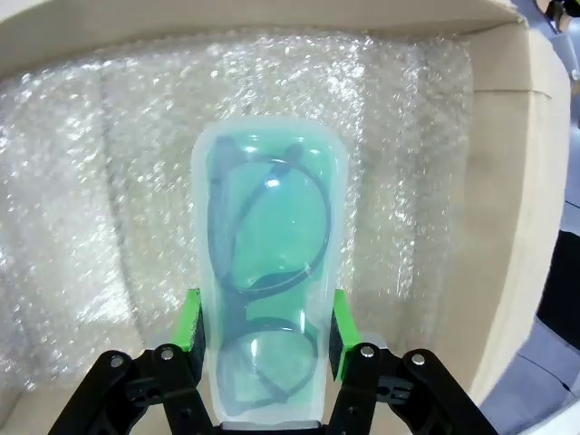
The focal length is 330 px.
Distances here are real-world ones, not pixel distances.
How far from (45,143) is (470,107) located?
0.264 meters

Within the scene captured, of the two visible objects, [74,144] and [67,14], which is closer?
[67,14]

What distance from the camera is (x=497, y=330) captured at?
0.518 ft

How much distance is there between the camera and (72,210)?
0.186 metres

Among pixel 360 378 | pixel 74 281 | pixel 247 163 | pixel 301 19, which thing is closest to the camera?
pixel 360 378

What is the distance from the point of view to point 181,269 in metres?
0.211

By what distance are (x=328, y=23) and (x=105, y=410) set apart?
0.201 m

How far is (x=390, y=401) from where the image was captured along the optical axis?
0.101m

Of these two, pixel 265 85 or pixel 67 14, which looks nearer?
pixel 67 14

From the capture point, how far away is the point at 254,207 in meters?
0.124

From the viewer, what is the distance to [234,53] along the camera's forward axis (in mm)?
171

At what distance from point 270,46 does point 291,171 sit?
0.318 feet

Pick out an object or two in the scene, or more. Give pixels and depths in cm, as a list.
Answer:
- mint green case [267, 272]: 12.8 cm

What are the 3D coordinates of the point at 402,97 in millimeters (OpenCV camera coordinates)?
(70, -80, 187)

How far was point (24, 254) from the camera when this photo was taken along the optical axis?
187 mm

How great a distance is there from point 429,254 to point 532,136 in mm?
105

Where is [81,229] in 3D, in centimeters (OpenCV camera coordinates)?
(-14.2, 0.4, 19.1)

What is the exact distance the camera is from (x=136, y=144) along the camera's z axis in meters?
0.181
